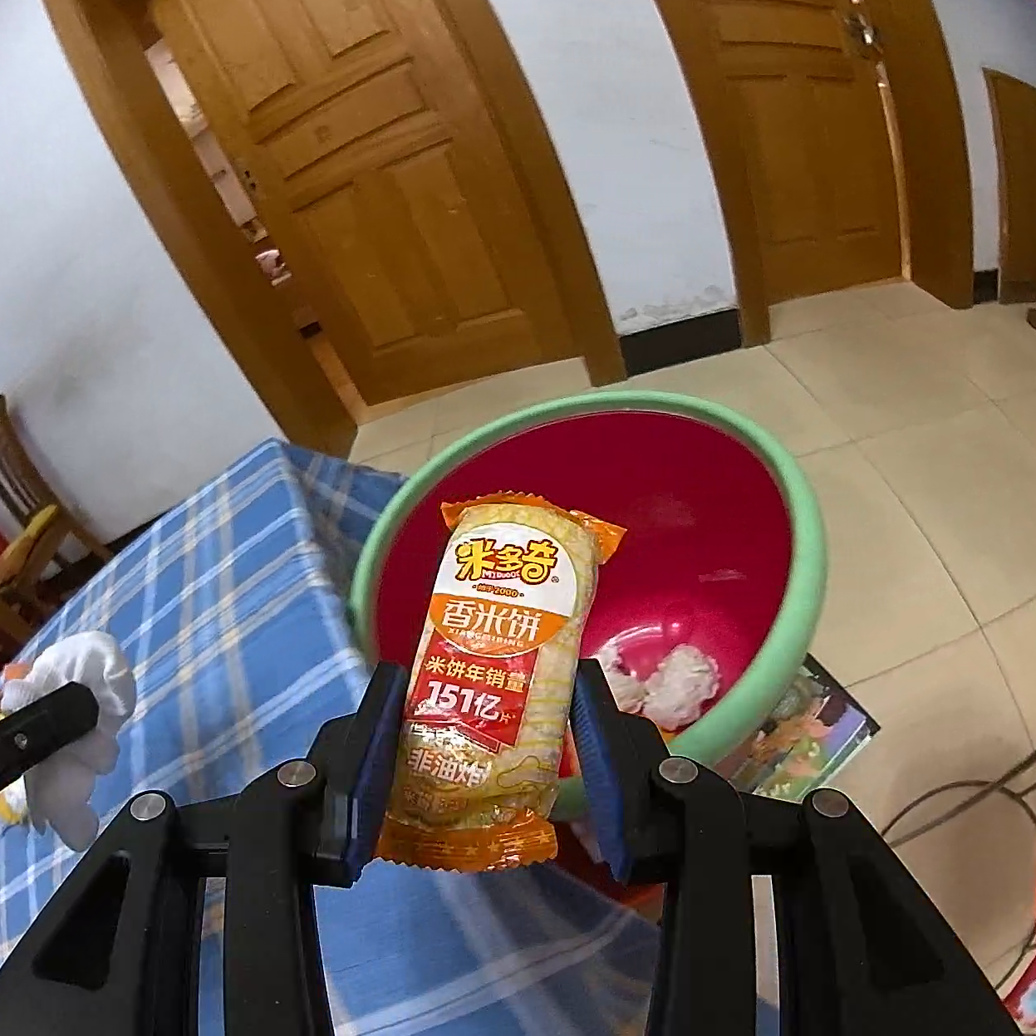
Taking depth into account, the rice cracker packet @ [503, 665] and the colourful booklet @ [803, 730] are 381 mm apart.
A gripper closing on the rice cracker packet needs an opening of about 37 mm.
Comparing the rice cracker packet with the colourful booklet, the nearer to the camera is the rice cracker packet.
